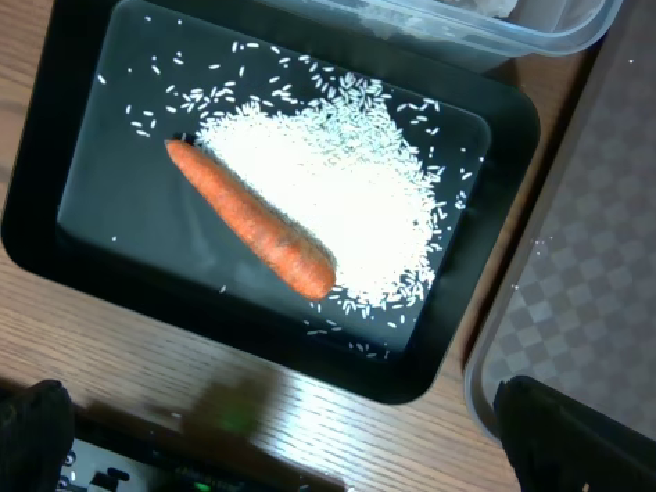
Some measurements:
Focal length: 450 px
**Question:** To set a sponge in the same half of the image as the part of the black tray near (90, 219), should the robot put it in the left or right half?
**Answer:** left

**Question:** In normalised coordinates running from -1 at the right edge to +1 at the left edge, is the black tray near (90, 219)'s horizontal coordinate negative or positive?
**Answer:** positive

